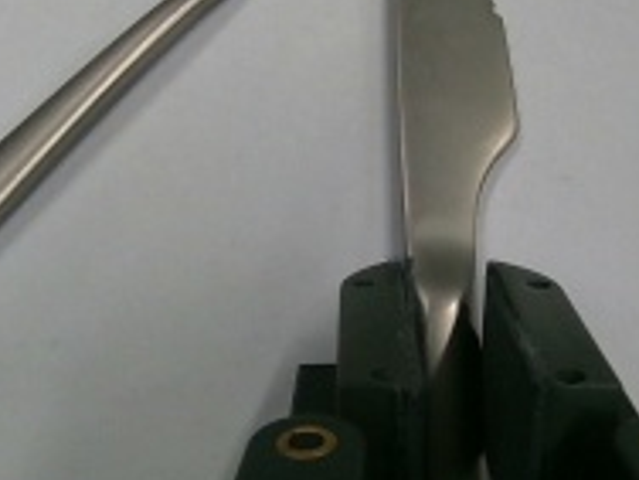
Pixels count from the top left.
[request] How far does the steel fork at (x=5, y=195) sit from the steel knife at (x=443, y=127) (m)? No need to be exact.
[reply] 0.07
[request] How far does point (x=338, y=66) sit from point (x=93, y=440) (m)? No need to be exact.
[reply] 0.08
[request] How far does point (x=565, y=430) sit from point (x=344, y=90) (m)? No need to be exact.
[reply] 0.08
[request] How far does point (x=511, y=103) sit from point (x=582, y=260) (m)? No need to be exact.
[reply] 0.03
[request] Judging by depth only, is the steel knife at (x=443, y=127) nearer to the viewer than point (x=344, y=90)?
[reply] yes
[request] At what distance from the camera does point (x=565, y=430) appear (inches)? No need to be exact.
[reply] 3
